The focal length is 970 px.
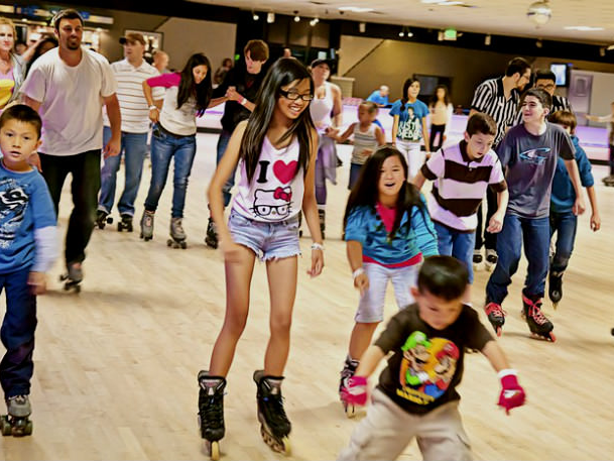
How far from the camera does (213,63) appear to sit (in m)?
23.7

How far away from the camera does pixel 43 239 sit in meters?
2.93

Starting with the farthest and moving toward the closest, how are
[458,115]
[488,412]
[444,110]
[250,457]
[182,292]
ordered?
[458,115], [444,110], [182,292], [488,412], [250,457]

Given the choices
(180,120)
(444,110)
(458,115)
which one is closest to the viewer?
(180,120)

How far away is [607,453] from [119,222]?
15.3 ft

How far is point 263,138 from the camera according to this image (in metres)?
3.06

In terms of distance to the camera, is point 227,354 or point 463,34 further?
point 463,34

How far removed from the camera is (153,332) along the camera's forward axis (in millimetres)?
4466

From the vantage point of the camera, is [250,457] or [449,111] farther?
[449,111]

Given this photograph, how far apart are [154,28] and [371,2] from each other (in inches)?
293

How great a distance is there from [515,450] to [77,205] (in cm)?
266

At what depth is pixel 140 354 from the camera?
161 inches

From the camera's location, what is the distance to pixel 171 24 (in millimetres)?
23644

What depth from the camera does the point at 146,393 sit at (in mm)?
3564

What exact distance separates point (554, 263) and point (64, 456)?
11.1 ft

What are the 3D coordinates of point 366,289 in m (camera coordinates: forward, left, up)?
(3.48, -0.21, -0.21)

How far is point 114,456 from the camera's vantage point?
9.68ft

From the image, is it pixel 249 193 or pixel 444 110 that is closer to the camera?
pixel 249 193

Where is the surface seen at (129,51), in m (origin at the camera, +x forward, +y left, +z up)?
(7.07, 1.29, 1.30)

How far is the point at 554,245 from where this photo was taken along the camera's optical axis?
6455 mm

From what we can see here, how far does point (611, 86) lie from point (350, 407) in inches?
854

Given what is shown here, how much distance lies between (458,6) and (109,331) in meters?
14.1

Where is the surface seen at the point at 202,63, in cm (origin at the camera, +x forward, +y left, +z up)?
(654, 71, 113)
